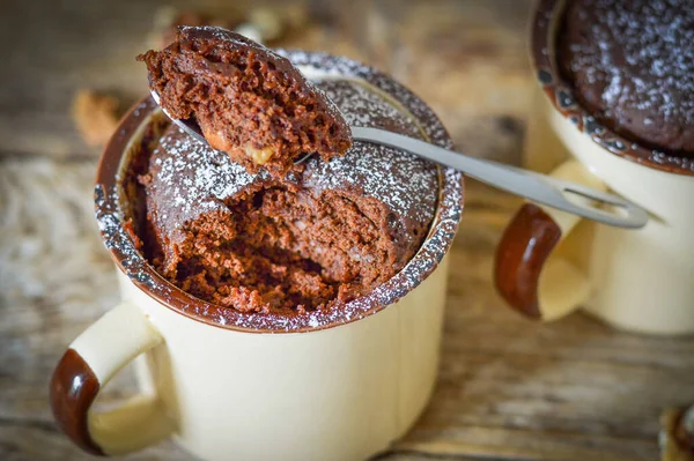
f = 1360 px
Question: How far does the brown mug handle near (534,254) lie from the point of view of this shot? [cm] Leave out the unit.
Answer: 34.8

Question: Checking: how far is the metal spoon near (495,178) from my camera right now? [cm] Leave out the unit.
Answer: 33.8

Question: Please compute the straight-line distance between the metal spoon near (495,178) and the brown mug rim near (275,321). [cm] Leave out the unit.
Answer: 7.0

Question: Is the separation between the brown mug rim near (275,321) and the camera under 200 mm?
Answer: no

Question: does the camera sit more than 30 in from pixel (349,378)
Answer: no

